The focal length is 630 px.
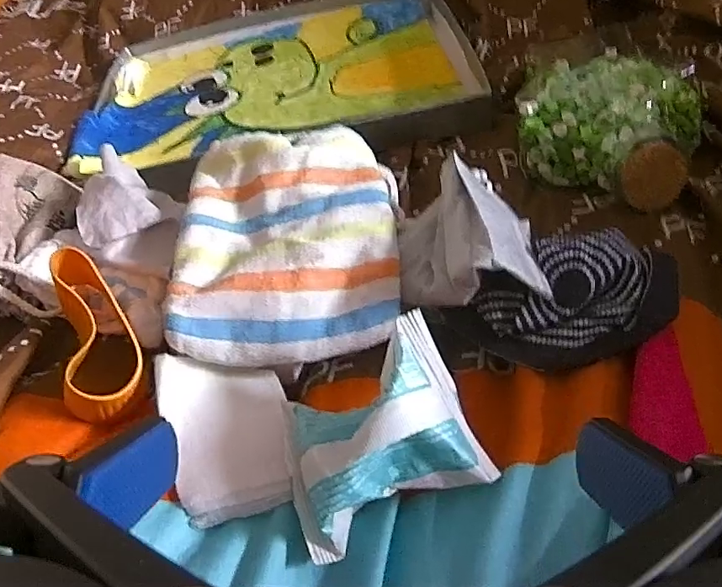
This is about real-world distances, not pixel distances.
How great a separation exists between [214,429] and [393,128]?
28.5cm

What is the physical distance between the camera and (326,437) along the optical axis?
0.805 feet

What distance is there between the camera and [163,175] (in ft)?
1.559

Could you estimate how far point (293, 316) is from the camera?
30.5 centimetres

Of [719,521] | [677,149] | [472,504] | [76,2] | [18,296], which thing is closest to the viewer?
[719,521]

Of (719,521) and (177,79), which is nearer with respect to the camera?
(719,521)

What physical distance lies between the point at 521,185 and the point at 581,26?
234 millimetres

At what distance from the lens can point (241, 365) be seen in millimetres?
305

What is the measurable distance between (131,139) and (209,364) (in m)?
0.344

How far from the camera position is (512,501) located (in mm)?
239

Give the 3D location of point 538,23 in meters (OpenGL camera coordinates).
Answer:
(0.179, 0.274, -0.574)

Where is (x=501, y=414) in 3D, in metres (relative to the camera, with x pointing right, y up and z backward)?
(0.064, -0.056, -0.279)

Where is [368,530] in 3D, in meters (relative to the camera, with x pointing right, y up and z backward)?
(0.003, -0.098, -0.245)

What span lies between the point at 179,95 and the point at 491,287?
0.437m

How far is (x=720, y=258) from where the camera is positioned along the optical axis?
31.9 centimetres

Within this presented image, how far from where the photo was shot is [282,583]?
235mm

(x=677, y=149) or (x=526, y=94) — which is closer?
(x=677, y=149)

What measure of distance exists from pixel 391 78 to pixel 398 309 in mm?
326

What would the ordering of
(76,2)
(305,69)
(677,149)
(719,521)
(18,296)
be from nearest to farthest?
(719,521), (677,149), (18,296), (305,69), (76,2)

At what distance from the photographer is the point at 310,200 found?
0.345 m

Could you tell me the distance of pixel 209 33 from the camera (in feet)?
2.117

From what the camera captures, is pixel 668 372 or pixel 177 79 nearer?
pixel 668 372

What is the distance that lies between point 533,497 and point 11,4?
102.4 cm
